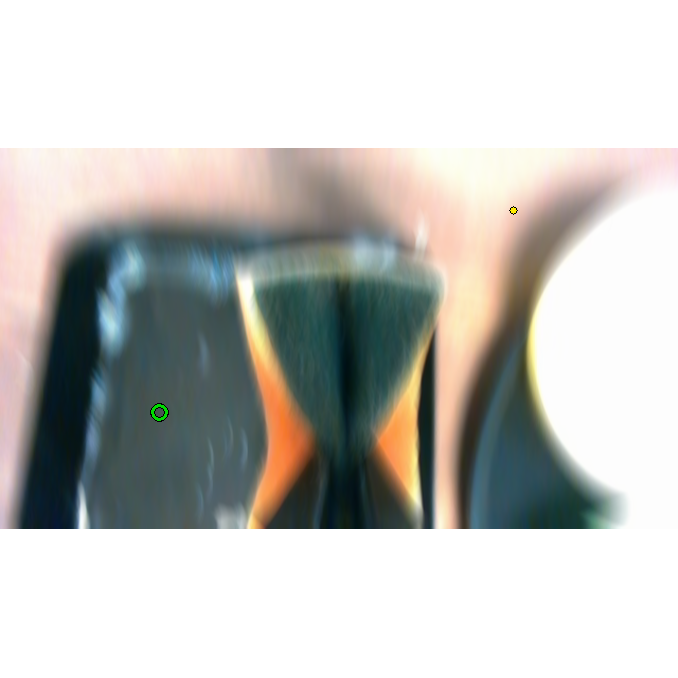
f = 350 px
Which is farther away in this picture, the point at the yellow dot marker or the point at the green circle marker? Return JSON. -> {"result": "point at the yellow dot marker"}
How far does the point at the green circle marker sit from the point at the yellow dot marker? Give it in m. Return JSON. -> {"result_m": 0.270}
